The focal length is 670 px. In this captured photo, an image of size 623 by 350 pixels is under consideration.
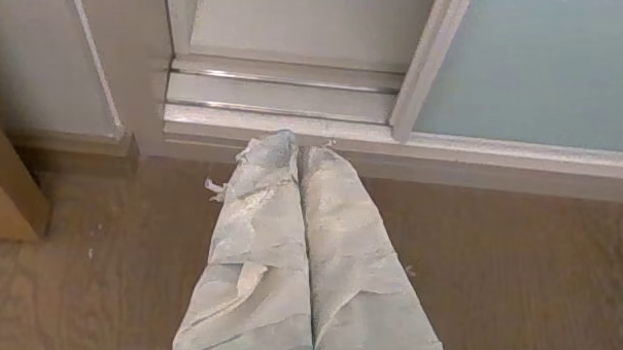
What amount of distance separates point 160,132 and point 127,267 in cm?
16.0

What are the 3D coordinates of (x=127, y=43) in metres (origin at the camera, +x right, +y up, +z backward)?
(-0.171, 0.121, -0.600)

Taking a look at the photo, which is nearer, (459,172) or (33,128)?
(33,128)

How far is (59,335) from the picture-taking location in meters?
0.698

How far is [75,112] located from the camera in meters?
0.691

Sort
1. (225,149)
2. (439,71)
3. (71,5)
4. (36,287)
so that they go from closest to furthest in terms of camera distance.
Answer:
1. (71,5)
2. (439,71)
3. (36,287)
4. (225,149)

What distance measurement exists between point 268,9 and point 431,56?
0.273 metres

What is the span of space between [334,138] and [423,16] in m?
0.204

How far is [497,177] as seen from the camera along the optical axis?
81.7 cm

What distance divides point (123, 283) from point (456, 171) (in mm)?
408

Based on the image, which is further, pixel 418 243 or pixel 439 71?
pixel 418 243

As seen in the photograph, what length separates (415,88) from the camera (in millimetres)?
680

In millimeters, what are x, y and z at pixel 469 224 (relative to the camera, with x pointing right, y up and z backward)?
(182, -59, -812)

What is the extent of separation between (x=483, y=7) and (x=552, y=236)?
348mm

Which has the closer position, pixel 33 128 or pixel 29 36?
pixel 29 36

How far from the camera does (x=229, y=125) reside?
2.492 feet

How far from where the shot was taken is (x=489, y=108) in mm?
724

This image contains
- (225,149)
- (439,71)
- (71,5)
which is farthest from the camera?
(225,149)

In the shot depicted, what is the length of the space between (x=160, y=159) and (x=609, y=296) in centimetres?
54.2

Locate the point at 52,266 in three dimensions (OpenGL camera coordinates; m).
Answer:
(-0.297, -0.104, -0.730)

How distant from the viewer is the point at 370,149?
78.0 centimetres

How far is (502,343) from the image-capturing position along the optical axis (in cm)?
75.4

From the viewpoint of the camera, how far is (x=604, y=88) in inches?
26.59
